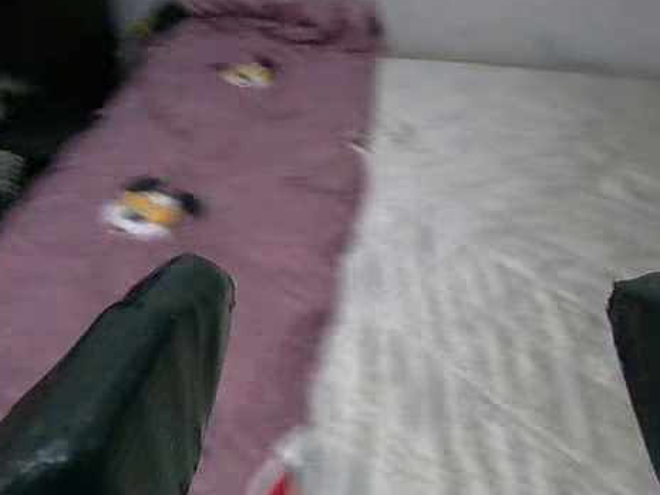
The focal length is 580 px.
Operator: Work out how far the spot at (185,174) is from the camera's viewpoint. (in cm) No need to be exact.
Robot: 86cm
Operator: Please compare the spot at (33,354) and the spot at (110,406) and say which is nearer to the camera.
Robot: the spot at (110,406)
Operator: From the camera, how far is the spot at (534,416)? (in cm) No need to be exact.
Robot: 55cm
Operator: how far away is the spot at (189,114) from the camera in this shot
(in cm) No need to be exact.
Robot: 100cm
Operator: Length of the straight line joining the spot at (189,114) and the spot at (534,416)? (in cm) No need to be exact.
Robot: 73cm
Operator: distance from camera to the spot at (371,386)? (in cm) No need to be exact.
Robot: 58cm
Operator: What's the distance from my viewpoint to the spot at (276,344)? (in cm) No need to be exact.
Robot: 58cm
